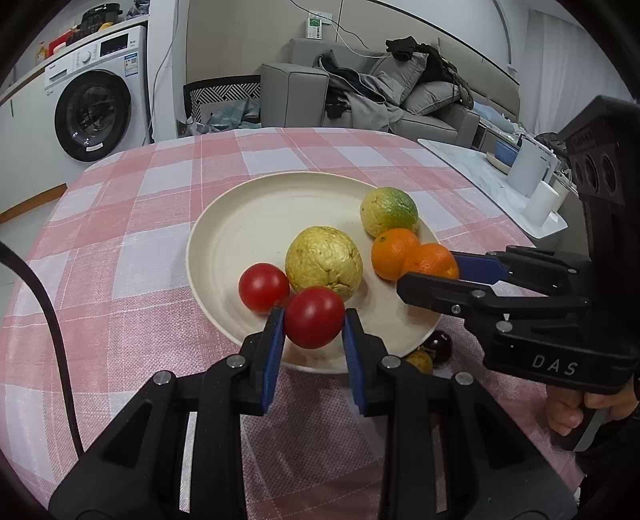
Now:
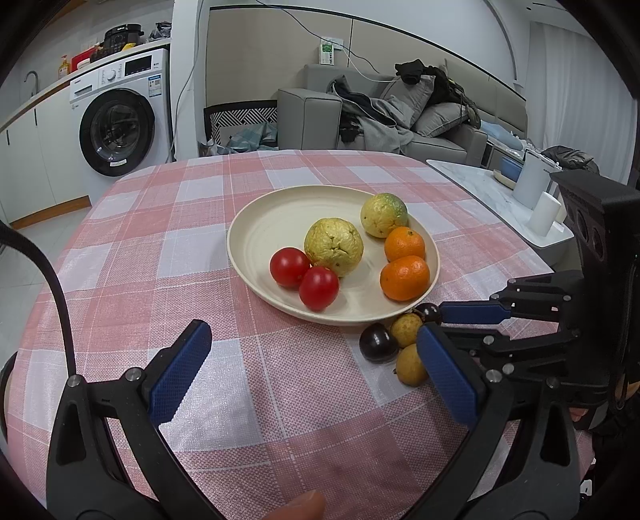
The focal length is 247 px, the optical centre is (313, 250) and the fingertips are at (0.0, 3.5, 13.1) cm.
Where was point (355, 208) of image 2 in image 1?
[347, 200]
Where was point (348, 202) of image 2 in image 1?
[336, 192]
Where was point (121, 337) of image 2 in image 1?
[79, 375]
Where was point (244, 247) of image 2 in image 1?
[209, 256]
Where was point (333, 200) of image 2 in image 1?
[319, 190]
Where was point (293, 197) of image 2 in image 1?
[271, 187]
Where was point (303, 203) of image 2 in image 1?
[283, 194]
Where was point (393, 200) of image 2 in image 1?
[401, 197]
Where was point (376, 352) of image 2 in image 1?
[380, 407]
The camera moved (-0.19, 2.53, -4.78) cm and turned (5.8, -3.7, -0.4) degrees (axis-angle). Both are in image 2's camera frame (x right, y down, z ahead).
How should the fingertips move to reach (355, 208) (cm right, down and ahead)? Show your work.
Match in image 1: (347, 200)
Lens distortion: small
With the camera's turn undone = (347, 200) rotated by (-5.8, 3.7, 0.4) degrees = (363, 225)
Shift in y = 225 − 208 = 17 px
Pixels from centre = 225 − 250 = -25 px
Depth = (focal length × move down − pixels from centre × move ahead) / shift = (247 × 2.53 − (-25) × (-4.78)) / 17 = (624.91 − 119.5) / 17 = 505.41 / 17 = 29.7 cm
Right of the camera ≈ 5.2 cm
Down from the camera ≈ -5.1 cm
Offset = (right, down, depth) − fingertips = (5.2, -5.1, 29.7) − (0.0, 3.5, 13.1) = (5.2, -8.6, 16.6) cm
Between the fingers? no
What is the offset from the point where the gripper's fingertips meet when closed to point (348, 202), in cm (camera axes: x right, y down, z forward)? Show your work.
Match in image 1: (336, 192)
Lens distortion: small
With the camera's turn undone = (336, 192) rotated by (-5.8, 3.7, 0.4) degrees = (352, 218)
Shift in y = 218 − 202 = 16 px
Pixels from centre = 218 − 250 = -32 px
Depth = (focal length × move down − pixels from centre × move ahead) / shift = (247 × 2.53 − (-32) × (-4.78)) / 16 = (624.91 − 152.96) / 16 = 471.95 / 16 = 29.5 cm
Right of the camera = (x − centre x) × depth / focal length = (348 − 313) × 29.5 / 247 = 4.2 cm
Down from the camera = (y − centre y) × depth / focal length = (202 − 250) × 29.5 / 247 = -5.7 cm
Offset = (right, down, depth) − fingertips = (4.2, -5.7, 29.5) − (0.0, 3.5, 13.1) = (4.2, -9.2, 16.4) cm
Between the fingers? no
